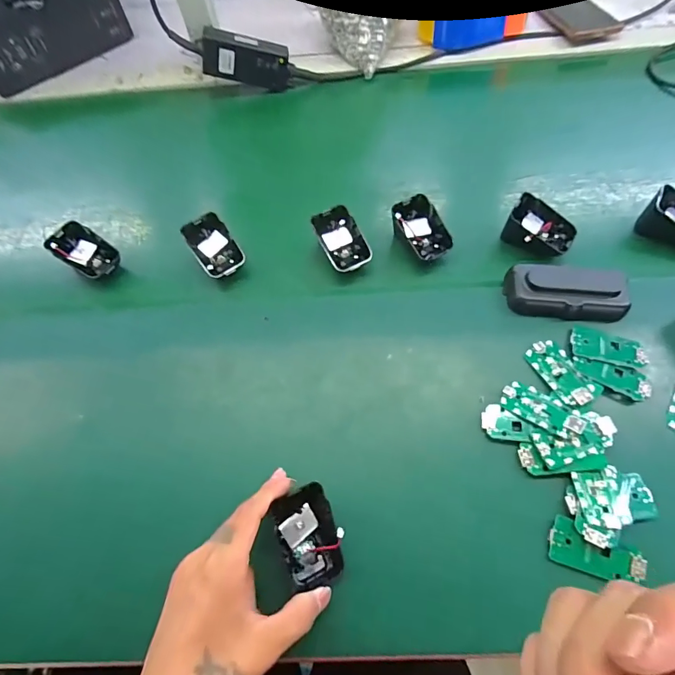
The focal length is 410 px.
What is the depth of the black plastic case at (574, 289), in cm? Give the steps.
Opposite edges: (502, 286), (629, 299)
Real size ≈ 12.1 cm
Size in pixels = √((629 - 502)² + (299 - 286)²) = 128 px
Distance = focal length × real size / size in pixels = 410 × 12.1 / 128 = 38.8 cm
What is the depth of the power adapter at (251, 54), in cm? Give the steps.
Opposite edges: (202, 49), (290, 71)
Real size ≈ 12.6 cm
Size in pixels = √((290 - 202)² + (71 - 49)²) = 91 px
Distance = focal length × real size / size in pixels = 410 × 12.6 / 91 = 56.8 cm
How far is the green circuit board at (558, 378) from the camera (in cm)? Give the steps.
Opposite edges: (532, 345), (590, 403)
Real size ≈ 7.2 cm
Size in pixels = √((590 - 532)² + (403 - 345)²) = 82 px
Distance = focal length × real size / size in pixels = 410 × 7.2 / 82 = 36.0 cm
